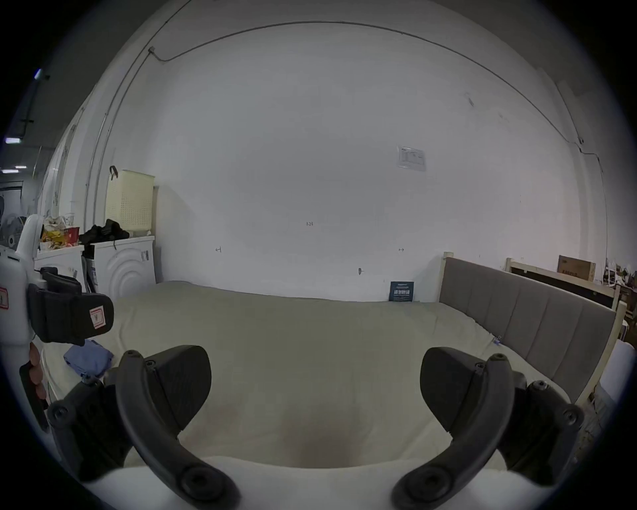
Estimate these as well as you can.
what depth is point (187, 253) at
About 1226 mm.
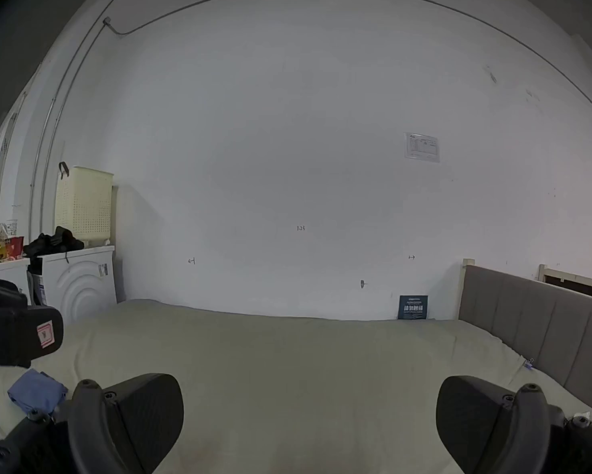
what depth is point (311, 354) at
About 729 mm.
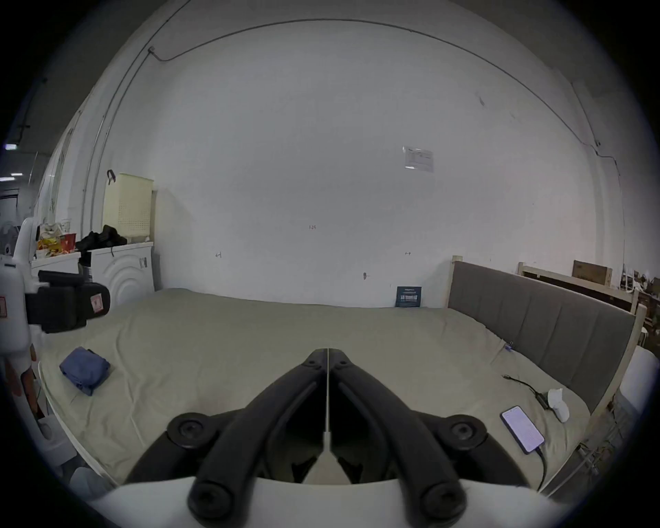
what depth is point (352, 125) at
About 1066 mm.
